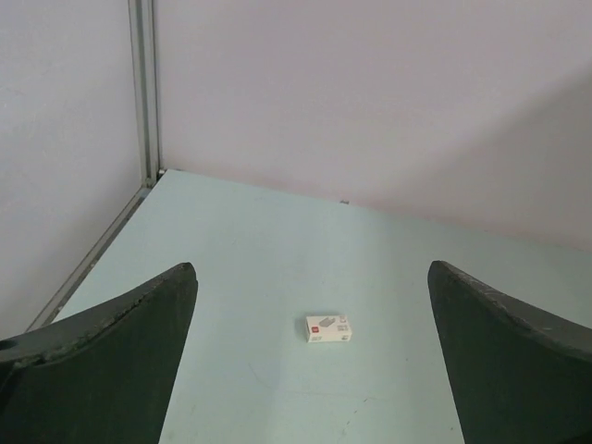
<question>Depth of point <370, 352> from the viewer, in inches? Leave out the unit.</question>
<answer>19.4</answer>
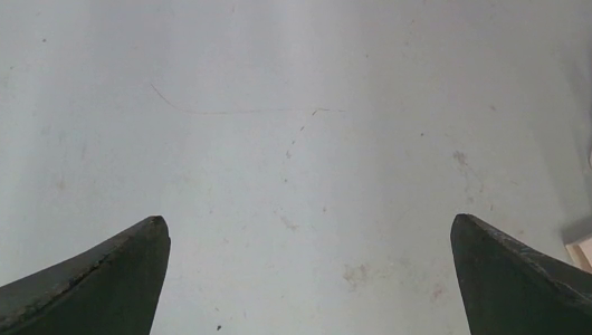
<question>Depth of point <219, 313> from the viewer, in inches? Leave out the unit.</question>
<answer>13.4</answer>
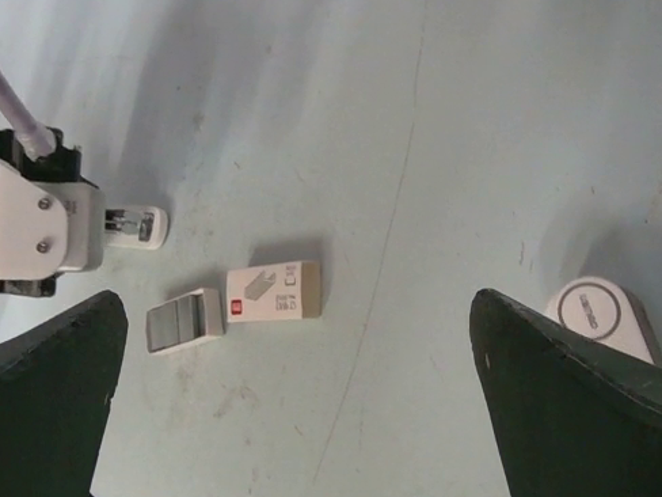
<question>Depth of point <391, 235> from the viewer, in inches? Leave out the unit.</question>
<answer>11.6</answer>
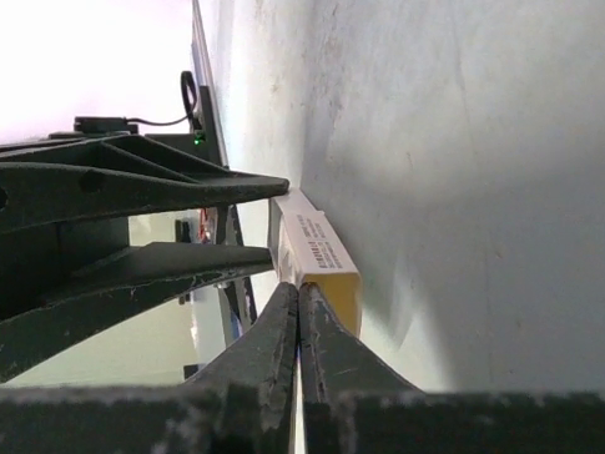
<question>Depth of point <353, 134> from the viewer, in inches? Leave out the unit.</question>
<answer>6.8</answer>
